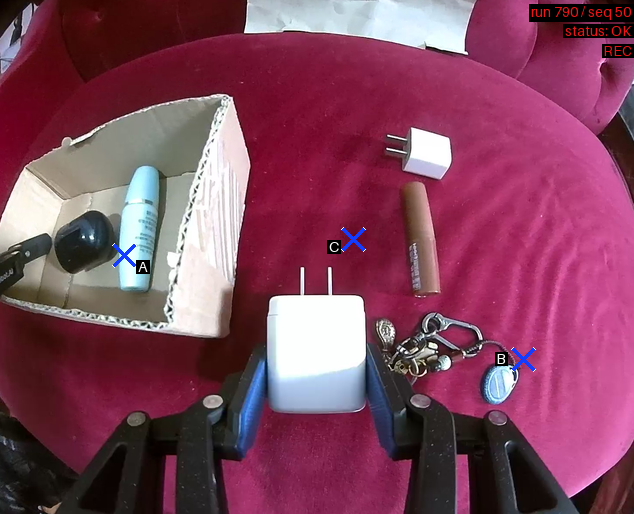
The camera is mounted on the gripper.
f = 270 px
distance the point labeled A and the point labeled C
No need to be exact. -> 0.14 m
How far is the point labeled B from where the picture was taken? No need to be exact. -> 0.14 m
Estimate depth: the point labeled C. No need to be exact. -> 0.16 m
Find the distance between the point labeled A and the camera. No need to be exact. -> 0.13 m
